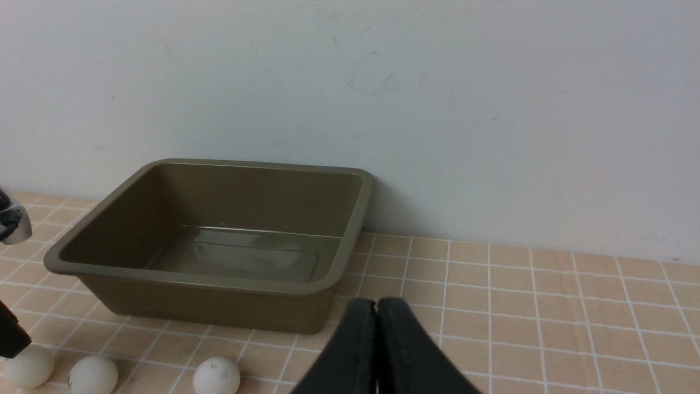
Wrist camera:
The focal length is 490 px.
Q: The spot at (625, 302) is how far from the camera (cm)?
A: 52.2 cm
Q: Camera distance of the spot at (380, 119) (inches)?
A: 21.9 in
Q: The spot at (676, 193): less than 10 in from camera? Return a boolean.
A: false
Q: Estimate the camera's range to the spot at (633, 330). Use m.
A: 0.490 m
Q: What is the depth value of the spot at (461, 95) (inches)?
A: 20.3 in
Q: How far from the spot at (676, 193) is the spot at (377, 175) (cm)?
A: 32.2 cm
